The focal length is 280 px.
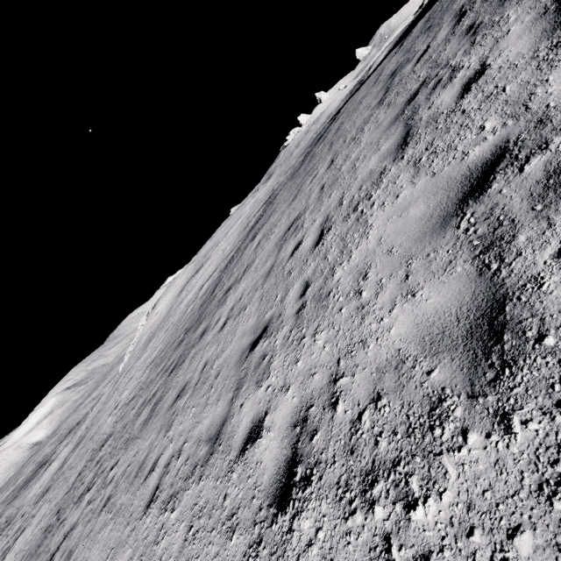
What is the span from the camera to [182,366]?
31.6 ft

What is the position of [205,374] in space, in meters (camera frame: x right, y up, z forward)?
(-1.85, -2.33, 6.94)

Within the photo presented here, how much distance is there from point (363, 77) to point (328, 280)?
2464 cm

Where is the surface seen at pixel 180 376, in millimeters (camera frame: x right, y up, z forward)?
(-3262, -3120, 9117)

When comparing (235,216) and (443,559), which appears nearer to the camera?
(443,559)

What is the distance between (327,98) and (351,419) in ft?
263

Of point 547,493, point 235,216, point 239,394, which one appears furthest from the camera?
point 235,216

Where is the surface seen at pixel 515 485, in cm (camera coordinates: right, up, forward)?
(121, -105, 144)

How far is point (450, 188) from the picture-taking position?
10.4 ft

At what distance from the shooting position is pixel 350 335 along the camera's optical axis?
318 cm

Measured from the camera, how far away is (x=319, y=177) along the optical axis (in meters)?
8.96

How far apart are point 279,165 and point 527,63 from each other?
41499 millimetres

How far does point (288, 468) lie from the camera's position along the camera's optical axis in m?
2.80

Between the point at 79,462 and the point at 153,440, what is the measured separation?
17461 mm

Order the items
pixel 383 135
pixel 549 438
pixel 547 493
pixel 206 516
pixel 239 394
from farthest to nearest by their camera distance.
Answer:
pixel 383 135, pixel 239 394, pixel 206 516, pixel 549 438, pixel 547 493

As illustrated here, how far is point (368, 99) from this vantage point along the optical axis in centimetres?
986

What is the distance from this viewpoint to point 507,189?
8.23ft

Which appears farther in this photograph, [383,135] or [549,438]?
[383,135]

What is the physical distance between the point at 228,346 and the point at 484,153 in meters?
5.85

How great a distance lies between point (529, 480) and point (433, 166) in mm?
3479

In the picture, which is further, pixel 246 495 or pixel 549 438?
pixel 246 495

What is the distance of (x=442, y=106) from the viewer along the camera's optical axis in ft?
14.6

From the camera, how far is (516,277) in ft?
6.62
